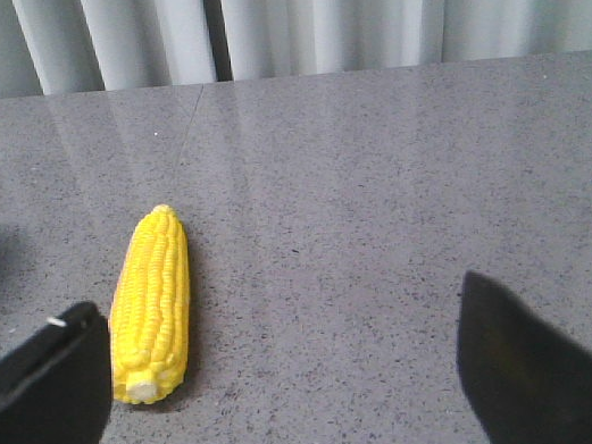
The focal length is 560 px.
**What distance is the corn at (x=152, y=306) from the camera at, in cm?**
34.3

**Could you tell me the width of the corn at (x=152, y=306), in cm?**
4.8

